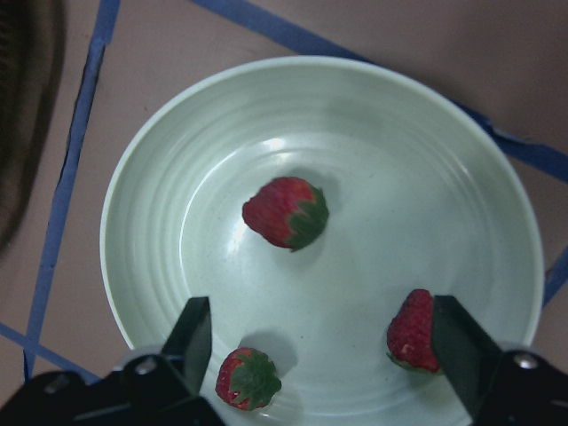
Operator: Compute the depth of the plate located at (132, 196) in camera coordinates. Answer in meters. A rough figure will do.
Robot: About 0.20 m
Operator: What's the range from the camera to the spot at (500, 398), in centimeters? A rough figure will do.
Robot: About 8 cm
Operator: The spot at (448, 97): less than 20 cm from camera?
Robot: Yes
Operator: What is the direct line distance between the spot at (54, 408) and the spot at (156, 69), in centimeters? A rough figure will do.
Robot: About 15 cm
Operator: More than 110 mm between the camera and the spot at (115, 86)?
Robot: Yes
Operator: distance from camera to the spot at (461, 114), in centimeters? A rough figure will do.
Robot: About 15 cm
